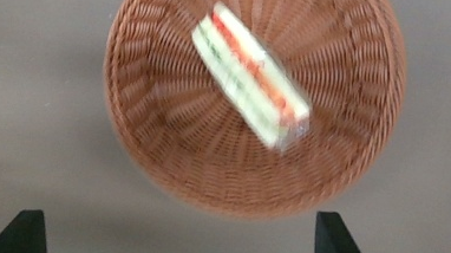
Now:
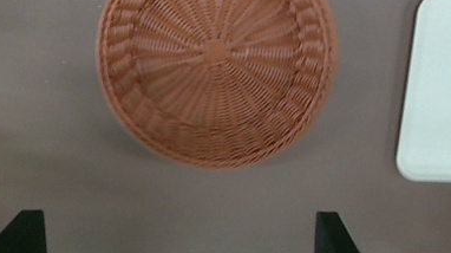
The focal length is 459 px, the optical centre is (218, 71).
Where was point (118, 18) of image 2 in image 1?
[132, 32]
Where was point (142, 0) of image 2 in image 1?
[161, 10]
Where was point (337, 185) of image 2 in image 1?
[394, 236]
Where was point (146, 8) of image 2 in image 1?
[167, 20]
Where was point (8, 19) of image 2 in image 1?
[2, 30]
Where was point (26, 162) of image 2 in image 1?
[23, 198]
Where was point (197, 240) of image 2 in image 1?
out of view
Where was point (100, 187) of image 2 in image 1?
[109, 229]
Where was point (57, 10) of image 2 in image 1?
[59, 19]
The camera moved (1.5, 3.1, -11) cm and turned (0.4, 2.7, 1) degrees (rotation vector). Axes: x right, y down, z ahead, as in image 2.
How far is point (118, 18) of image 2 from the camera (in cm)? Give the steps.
In image 1: (132, 32)
Lens distortion: small
Without the rotation = (132, 32) rotated by (-0.4, -2.7, -1) degrees = (109, 37)
Parallax in y = 37 - 18 = 19 px
Pixels from centre = 37 - 71 = -34 px
Depth = (focal length * move down - pixels from centre * move ahead) / parallax = (459 * 3.1 - (-34) * (-11)) / 19 = (1422.9 - 374) / 19 = 1048.9 / 19 = 55.2 cm
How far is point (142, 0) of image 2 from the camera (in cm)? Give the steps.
In image 1: (161, 10)
Lens distortion: small
Without the rotation = (161, 10) rotated by (-0.4, -2.7, -1) degrees = (138, 14)
Parallax in y = 14 - 0 = 14 px
Pixels from centre = 14 - 71 = -57 px
Depth = (focal length * move down - pixels from centre * move ahead) / parallax = (459 * 3.1 - (-57) * (-11)) / 14 = (1422.9 - 627) / 14 = 795.9 / 14 = 56.9 cm
